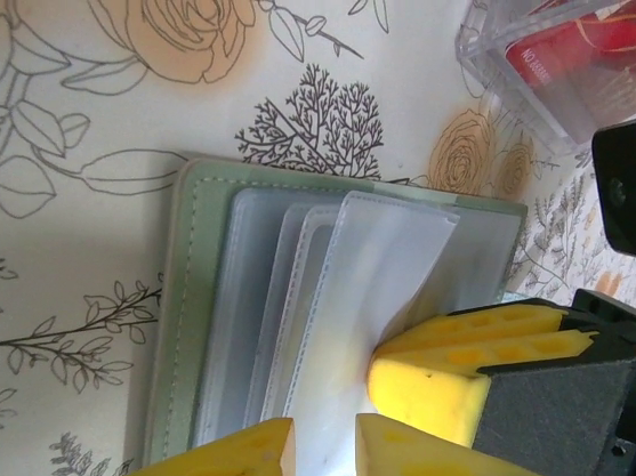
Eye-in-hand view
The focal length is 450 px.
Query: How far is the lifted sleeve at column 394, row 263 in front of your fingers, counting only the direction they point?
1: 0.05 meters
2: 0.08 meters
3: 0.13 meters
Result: 1
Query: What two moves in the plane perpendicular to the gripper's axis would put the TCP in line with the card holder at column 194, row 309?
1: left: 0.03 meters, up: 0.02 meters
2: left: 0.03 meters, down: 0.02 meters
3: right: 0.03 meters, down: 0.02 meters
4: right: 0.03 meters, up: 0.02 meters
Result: 1
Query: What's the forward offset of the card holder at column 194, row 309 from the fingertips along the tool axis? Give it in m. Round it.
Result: 0.02 meters
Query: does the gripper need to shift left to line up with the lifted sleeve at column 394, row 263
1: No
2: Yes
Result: 1
